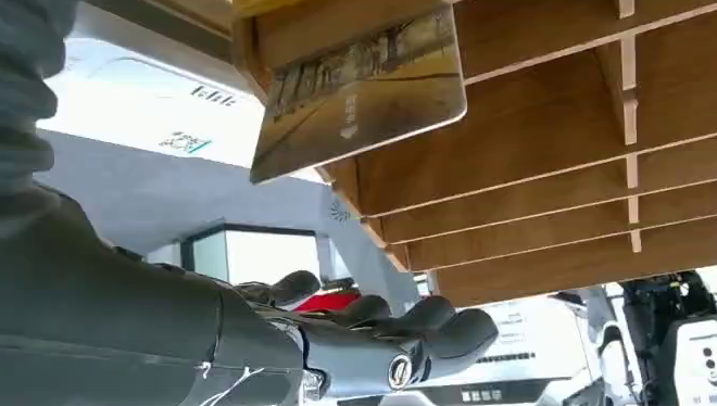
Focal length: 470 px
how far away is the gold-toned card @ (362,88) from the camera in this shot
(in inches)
roughly 4.5 inches

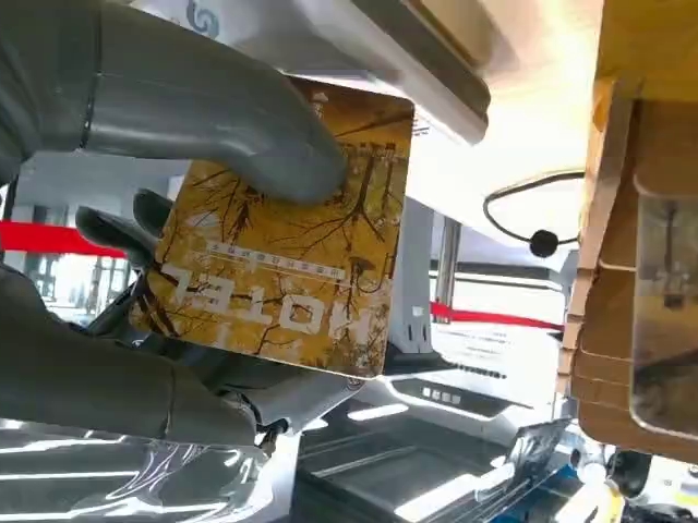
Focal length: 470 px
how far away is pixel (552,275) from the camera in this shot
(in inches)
roughly 280.2 inches

